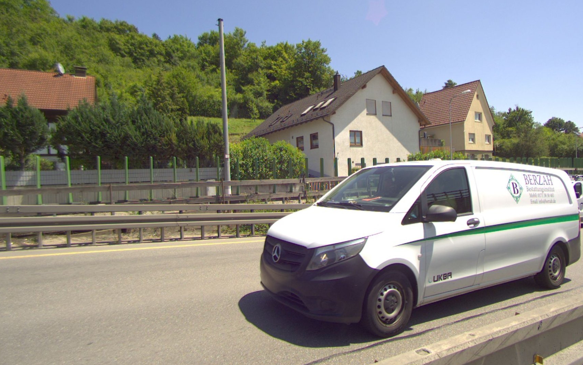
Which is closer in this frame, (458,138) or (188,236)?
(188,236)

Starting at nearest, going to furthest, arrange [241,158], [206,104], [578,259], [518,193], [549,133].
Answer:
[518,193] → [578,259] → [241,158] → [206,104] → [549,133]

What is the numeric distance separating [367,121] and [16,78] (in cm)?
2831

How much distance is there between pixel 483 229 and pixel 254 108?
180ft

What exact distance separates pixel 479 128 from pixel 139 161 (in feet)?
136

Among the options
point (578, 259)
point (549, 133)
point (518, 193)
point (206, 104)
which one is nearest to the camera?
point (518, 193)

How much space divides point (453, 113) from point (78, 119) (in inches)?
1572

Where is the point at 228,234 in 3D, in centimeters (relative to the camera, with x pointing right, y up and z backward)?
(-180, -144, -967)

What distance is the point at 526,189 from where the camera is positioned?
479 centimetres

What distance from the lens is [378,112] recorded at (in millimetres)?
30399

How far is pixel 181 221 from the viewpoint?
880cm

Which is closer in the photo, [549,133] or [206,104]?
[206,104]

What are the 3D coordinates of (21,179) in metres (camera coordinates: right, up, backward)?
(-11.72, 0.14, -15.10)

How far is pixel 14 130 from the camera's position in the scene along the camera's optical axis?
14502mm

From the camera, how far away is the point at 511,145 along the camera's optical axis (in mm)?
68513

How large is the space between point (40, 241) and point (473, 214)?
889cm

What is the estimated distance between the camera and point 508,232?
14.4 feet

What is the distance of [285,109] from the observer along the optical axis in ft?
129

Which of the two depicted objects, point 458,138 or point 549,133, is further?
point 549,133

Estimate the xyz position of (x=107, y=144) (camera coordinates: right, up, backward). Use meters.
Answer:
(-8.57, 1.70, -16.04)

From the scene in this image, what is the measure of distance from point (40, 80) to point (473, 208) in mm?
33287

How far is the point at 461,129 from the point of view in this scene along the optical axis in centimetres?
4035

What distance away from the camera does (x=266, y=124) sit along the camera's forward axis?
37.5 m
